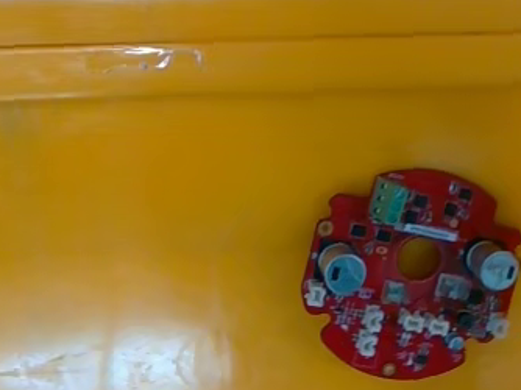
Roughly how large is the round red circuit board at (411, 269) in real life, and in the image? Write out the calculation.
Physical size ≈ 9.2 cm
Edges: (390, 378), (431, 170)
Apparent size = √((431 − 390)² + (378 − 170)²) = 212 px
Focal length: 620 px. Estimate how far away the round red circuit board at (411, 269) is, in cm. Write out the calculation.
Distance = focal length × physical size / apparent size = 620 × 9.2 / 212 = 26.9 cm
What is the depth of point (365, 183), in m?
0.250
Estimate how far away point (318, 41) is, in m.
0.167
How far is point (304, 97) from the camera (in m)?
0.237
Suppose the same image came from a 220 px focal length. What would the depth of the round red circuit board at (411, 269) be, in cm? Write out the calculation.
Distance = focal length × physical size / apparent size = 220 × 9.2 / 212 = 9.5 cm
